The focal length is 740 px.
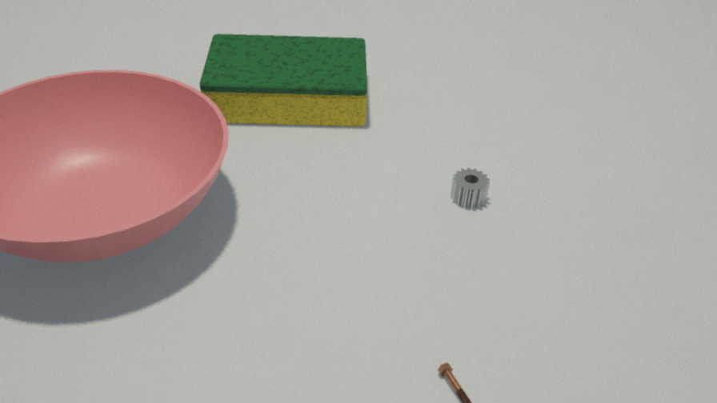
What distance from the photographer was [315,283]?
0.41m

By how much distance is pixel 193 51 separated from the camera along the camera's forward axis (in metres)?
0.60

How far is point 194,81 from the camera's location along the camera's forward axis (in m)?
0.57

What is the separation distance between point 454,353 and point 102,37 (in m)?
0.41

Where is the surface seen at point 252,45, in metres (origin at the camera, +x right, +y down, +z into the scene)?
(-0.078, -0.115, 0.548)

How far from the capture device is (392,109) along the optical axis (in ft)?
1.80

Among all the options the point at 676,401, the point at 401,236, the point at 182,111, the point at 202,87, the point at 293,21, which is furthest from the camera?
the point at 293,21

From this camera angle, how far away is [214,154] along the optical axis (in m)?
0.44

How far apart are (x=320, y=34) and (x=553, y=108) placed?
0.21m

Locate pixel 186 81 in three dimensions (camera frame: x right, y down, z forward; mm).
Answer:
(-131, -92, 567)

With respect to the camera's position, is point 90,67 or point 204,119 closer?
point 204,119

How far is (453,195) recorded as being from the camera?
18.34 inches

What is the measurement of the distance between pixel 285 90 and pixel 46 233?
0.18 m

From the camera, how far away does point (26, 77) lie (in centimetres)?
56.1

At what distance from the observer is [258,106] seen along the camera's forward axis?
0.52 metres

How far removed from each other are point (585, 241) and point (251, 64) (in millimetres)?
257

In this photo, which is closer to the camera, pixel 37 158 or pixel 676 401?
pixel 676 401
